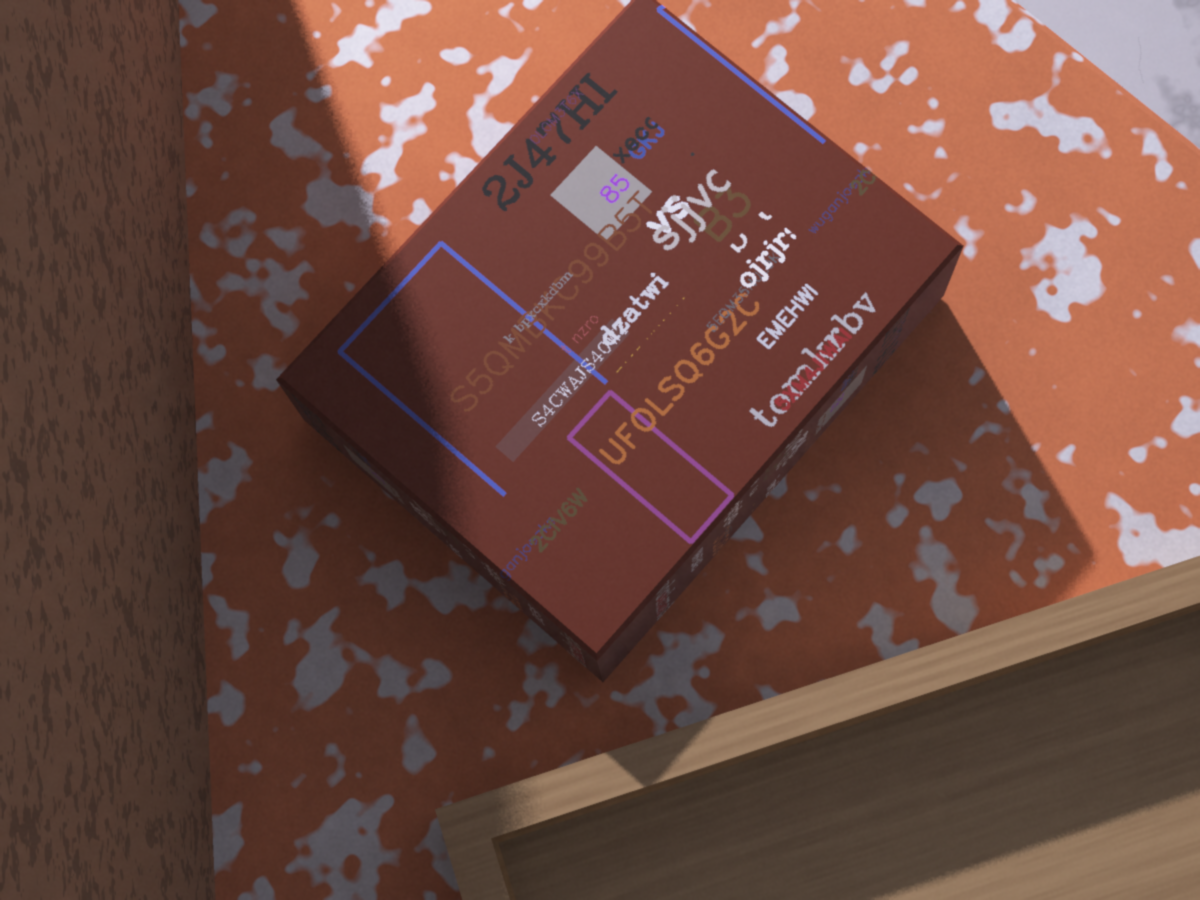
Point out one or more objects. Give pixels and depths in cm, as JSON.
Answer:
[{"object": "box", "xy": [622, 331], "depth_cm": 34.2}]

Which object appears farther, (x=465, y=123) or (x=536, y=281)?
(x=465, y=123)

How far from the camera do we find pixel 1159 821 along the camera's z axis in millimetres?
347

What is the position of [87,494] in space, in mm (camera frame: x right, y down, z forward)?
(-70, 6, 293)

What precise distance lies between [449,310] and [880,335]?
68mm

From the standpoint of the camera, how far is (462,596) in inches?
14.25

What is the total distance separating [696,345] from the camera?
13.44 inches

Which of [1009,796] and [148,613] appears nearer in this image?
[148,613]

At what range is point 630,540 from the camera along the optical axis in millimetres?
334

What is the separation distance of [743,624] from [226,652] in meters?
0.086

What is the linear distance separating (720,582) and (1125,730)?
0.230ft

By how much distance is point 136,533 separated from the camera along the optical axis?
320mm

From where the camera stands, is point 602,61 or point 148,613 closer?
point 148,613

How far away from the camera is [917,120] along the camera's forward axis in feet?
1.242

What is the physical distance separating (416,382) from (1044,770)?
11.9cm

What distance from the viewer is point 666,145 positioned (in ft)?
1.146

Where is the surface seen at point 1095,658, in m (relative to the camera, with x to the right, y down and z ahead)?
(0.081, 0.034, 0.353)

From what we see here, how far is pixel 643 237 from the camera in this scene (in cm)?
34.6
